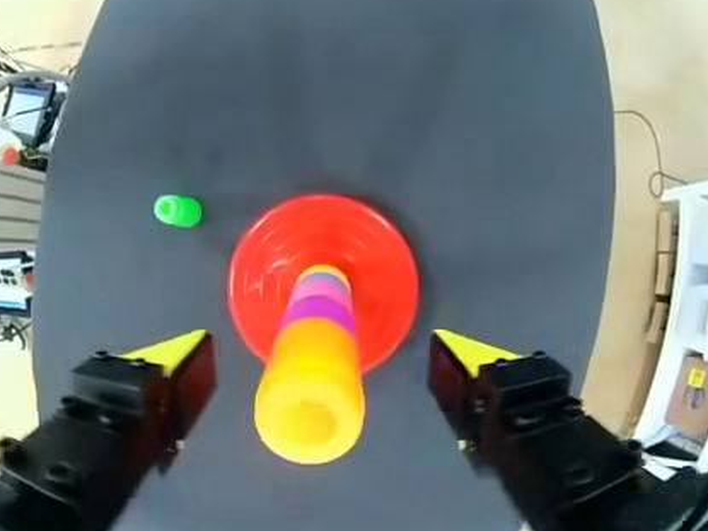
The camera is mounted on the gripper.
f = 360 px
Query: Nearer to camera: pixel (412, 352), or pixel (534, 420)?
A) pixel (412, 352)
B) pixel (534, 420)
Result: B
Query: what's the real distance pixel (534, 420) to pixel (381, 110)
A) 31.6 cm
B) 53.1 cm
Result: A
Query: Depth to pixel (452, 72), please.
A) 16.0 cm
B) 66.0 cm
C) 32.5 cm
Result: C
Query: Pixel (485, 26) is how far from the camera?
A) 109.0 cm
B) 32.3 cm
C) 59.3 cm
Result: B
Query: Find the distance between pixel (412, 352) and pixel (452, 72).
A) 47.1 cm
B) 28.5 cm
Result: B
Query: Pixel (485, 26) from pixel (475, 246), distance?
A) 12.4 cm
B) 25.0 cm
C) 6.1 cm
D) 3.0 cm
Result: B
